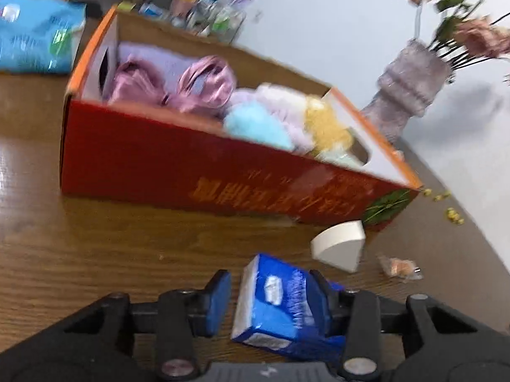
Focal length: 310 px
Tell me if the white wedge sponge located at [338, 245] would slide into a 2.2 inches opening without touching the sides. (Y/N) Y
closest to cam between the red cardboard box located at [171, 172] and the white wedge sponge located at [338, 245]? the red cardboard box
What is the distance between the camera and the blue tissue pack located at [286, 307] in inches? 6.3 inches
